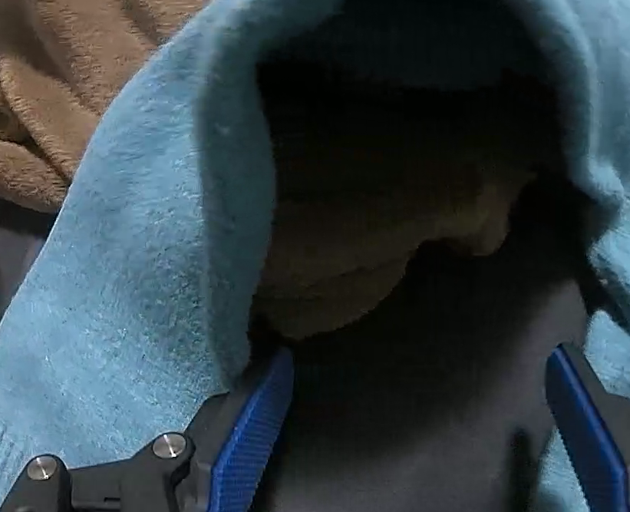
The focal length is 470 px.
The distance between the camera and pixel <605, 167> comes out to 13 cm.
The distance separating pixel <605, 167> and pixel <362, 152> is roughly 8 cm.
The distance between the lens and pixel <260, 317> is 13 cm.
Straight-line distance, pixel <221, 26> to pixel <260, 317>: 8 cm.
